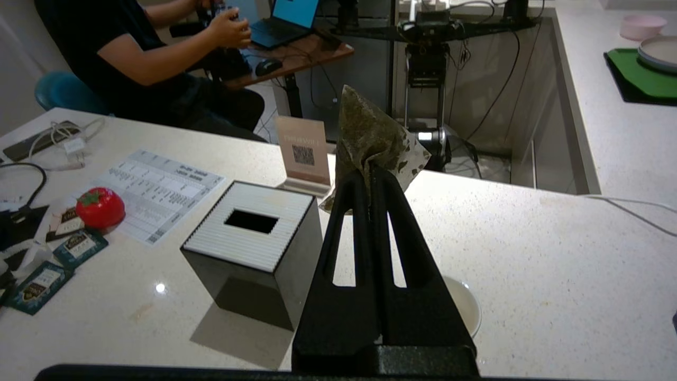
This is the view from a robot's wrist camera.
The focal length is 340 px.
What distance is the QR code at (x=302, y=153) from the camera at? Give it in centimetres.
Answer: 65.5
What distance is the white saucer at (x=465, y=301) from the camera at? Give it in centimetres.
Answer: 41.5
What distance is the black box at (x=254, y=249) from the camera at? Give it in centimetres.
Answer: 41.5
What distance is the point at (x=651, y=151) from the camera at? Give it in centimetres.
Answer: 68.6
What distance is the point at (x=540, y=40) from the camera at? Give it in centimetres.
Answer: 135.6
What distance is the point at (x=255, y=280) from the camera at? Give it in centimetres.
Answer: 41.6
